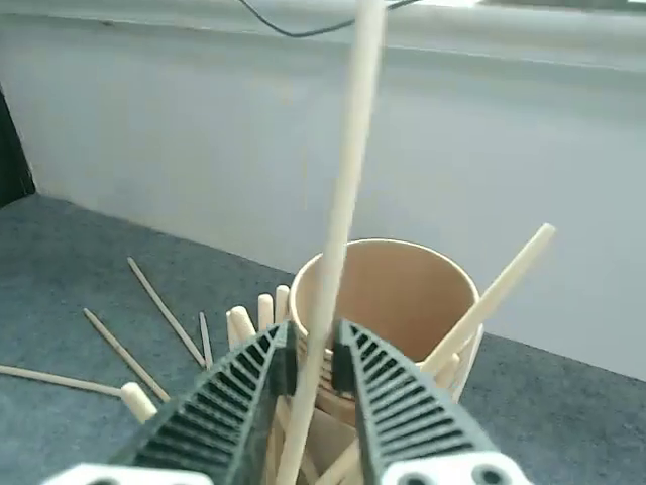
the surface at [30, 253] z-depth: 51 centimeters
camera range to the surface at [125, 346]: 40 centimeters
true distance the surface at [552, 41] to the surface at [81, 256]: 49 centimeters
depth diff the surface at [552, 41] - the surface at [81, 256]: -24 centimeters
